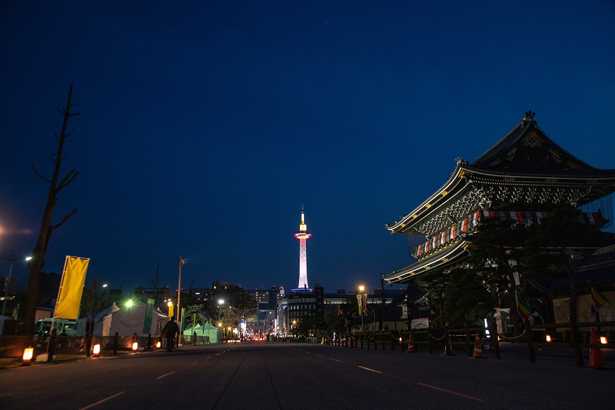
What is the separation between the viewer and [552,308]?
29516 millimetres

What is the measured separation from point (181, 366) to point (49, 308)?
187 ft

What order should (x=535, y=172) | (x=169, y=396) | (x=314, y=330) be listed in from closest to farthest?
(x=169, y=396)
(x=535, y=172)
(x=314, y=330)

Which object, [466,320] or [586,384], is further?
[466,320]

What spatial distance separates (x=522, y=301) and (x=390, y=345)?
10077 mm

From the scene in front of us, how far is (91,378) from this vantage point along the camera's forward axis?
9992 millimetres

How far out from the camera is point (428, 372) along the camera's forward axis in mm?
10320

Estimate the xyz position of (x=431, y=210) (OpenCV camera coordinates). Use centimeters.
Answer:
(1351, 65, 4416)

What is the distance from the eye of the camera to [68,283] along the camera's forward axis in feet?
57.5

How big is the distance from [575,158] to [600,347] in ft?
109

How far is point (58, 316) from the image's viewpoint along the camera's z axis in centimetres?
1702

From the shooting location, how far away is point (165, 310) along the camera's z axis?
7112 cm

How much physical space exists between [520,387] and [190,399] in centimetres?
589

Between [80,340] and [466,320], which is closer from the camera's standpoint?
[80,340]

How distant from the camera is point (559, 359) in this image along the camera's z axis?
14.8 m

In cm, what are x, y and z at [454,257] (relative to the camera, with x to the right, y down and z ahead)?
(1318, 469, 3634)

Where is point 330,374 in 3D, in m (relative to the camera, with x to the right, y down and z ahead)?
(0.59, 4.28, 10.25)

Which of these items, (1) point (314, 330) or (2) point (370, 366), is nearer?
(2) point (370, 366)

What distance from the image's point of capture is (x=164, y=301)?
69500 millimetres

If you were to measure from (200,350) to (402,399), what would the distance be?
84.5 ft

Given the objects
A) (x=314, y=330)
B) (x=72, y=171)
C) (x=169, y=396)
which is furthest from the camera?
(x=314, y=330)

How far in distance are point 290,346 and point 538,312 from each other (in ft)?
77.9

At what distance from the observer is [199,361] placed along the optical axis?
16.2 metres
